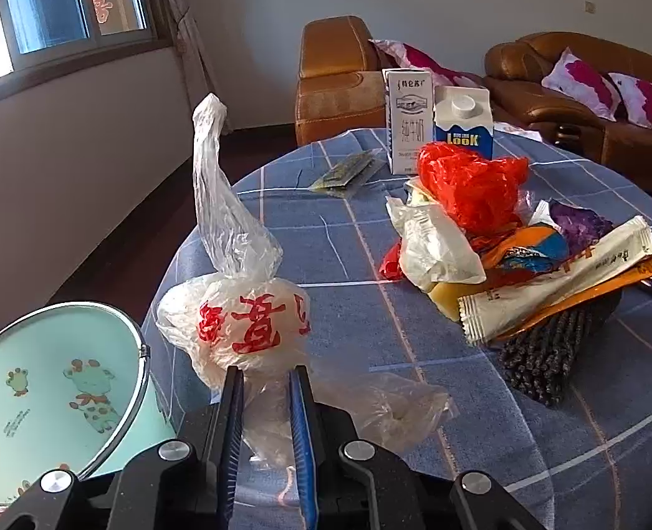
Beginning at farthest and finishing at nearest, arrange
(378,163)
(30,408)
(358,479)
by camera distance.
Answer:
(378,163), (30,408), (358,479)

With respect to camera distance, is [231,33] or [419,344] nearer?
[419,344]

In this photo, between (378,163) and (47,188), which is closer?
(378,163)

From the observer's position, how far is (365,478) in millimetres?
69

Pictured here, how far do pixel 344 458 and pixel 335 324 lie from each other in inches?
7.04

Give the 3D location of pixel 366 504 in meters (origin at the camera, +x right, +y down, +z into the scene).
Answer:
(0.010, 0.047, 0.066)

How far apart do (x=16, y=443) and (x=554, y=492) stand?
1.504 ft

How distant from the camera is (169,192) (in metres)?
2.042

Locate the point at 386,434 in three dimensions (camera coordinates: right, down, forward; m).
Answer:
(0.021, 0.055, 0.116)

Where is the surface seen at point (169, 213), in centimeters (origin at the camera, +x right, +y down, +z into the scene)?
(-81.5, -27.9, 189.8)

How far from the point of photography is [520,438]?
164 millimetres

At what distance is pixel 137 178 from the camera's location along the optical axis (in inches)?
69.18

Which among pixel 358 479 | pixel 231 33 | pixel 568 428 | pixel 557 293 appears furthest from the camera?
pixel 231 33

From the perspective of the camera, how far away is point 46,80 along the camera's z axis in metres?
1.068

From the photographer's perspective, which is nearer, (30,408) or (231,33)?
(30,408)

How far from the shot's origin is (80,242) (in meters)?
1.348

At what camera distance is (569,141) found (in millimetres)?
1582

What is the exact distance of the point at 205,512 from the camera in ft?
0.190

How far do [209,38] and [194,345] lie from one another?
2775 millimetres

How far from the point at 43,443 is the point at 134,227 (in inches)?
62.52

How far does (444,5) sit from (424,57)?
47.51 inches

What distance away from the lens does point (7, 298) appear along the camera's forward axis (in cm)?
94.5

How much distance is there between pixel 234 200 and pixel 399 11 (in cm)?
267.8
